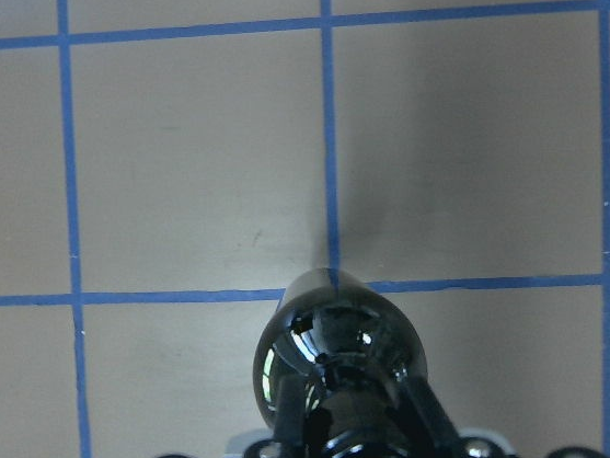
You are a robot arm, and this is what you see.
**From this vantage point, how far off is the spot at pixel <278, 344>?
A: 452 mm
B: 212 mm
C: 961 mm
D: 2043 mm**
B

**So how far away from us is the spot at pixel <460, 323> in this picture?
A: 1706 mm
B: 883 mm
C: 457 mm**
C

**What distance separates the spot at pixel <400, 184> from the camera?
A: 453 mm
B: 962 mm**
A

